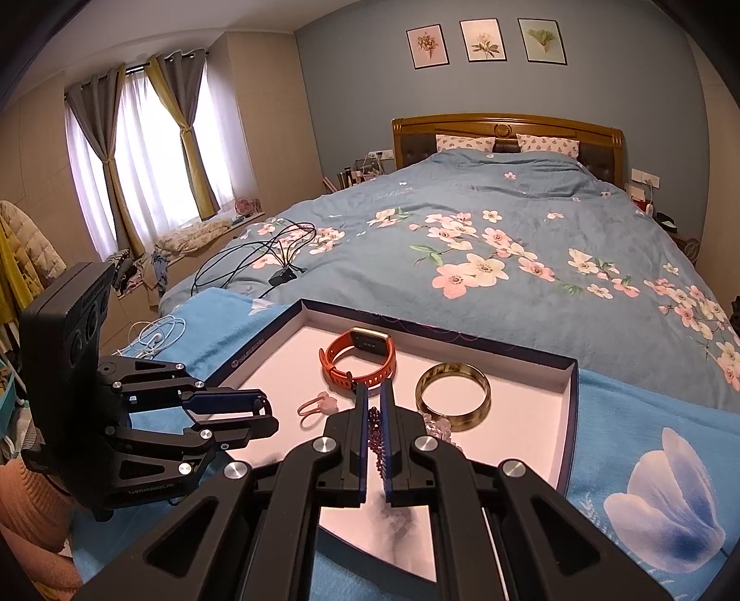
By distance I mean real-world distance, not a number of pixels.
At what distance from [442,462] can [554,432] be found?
16.4cm

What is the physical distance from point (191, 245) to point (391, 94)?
6.607 ft

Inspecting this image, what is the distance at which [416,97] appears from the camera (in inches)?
68.12

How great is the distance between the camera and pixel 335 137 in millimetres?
2339

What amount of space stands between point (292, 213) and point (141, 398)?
1177 millimetres

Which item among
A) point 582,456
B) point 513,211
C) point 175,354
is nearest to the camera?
point 582,456

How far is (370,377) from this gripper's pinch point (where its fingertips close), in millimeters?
104

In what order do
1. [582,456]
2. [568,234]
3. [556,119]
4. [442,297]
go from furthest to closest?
[556,119]
[568,234]
[442,297]
[582,456]

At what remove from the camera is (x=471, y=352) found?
236 mm

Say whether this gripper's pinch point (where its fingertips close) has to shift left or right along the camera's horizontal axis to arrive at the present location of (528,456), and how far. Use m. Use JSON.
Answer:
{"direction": "right", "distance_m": 0.111}

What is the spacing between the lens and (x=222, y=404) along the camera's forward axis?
0.557ft

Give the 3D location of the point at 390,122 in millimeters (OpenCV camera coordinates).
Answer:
(160, -1679, 1988)

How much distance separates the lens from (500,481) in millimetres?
62

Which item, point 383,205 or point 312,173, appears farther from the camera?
point 312,173

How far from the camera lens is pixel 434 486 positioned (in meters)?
0.065

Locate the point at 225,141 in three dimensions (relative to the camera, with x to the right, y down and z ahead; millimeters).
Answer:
(-1348, -1642, 1973)

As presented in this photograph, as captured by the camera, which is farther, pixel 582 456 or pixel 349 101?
pixel 349 101

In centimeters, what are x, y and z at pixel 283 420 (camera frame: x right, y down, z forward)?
(-7.7, 8.7, 22.7)

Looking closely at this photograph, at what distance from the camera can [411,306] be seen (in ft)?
1.473

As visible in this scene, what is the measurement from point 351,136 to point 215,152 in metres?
1.288

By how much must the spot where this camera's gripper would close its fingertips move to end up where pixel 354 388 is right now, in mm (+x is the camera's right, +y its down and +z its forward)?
(-16, 22, 109)

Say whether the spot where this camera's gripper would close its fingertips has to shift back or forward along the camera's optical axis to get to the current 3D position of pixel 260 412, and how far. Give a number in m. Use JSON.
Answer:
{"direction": "forward", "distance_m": 0.076}

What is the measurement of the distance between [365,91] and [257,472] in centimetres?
273.5

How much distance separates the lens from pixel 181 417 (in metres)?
0.240

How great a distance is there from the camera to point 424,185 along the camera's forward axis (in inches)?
47.13

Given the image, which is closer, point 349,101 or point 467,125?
point 467,125

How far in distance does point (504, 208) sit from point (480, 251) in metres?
0.393
